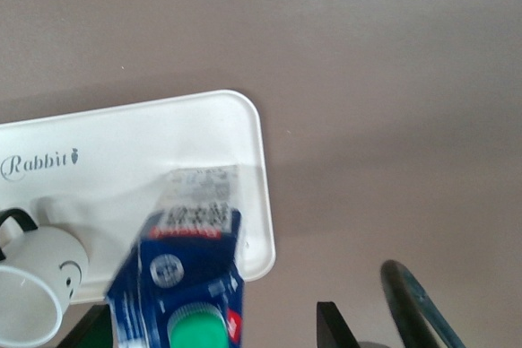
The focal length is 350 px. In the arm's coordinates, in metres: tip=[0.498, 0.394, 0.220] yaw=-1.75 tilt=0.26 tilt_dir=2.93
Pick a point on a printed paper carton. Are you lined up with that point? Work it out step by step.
Printed paper carton: at (187, 306)
Going straight down, the gripper lands at: (215, 290)
Offset right in the image ≈ -0.013 m
Offset up in the image ≈ -0.002 m
Image right, in the arm's axes = (cos(yaw), sin(yaw)) = (cos(-1.75), sin(-1.75)) = (-0.178, -0.984)
Image up, in the arm's axes = (-sin(yaw), cos(yaw)) = (0.984, -0.178)
Move = offset right · image right + offset up · image up = -0.013 · (-0.178, -0.984) + (-0.002) · (0.984, -0.178) = (0.000, 0.013) m
Goal = tip + move = (0.498, 0.394) + (0.000, 0.013) = (0.498, 0.407) m
Length of the move = √(0.000² + 0.013²) = 0.013 m
Lined up (within 0.02 m)? 0.013 < 0.02, so yes
